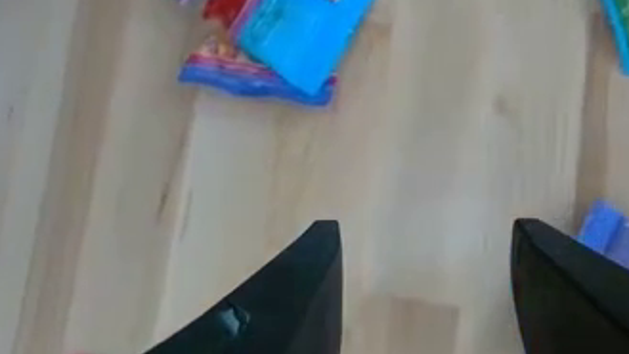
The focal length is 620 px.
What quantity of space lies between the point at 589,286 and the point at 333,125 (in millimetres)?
212

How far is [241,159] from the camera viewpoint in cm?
29.3

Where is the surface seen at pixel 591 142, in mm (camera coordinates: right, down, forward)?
(119, -15, 255)

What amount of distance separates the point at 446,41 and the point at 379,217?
85mm

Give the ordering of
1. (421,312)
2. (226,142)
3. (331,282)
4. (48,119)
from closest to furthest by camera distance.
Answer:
(331,282) → (421,312) → (226,142) → (48,119)

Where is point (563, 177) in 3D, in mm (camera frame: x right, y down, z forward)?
(106, 0, 256)

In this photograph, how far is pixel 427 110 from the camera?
0.901 feet

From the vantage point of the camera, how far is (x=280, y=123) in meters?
0.291

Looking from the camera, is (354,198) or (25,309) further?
(25,309)

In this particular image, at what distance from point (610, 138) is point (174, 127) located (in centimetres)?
19.8

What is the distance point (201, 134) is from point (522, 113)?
148mm

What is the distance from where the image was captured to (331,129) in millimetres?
285

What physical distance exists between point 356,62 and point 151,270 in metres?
0.134

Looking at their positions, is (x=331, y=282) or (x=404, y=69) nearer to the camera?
(x=331, y=282)

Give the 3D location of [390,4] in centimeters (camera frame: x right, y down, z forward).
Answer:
(3.6, -8.0, 28.6)

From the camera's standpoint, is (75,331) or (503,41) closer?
(503,41)

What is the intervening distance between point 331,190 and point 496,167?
0.073 m

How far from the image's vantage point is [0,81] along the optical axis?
0.331 meters

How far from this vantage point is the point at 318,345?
0.080m

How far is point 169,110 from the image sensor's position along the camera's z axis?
306mm

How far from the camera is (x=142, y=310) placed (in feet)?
0.968

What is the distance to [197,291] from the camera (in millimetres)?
290

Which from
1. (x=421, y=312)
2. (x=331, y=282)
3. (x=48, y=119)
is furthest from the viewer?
(x=48, y=119)
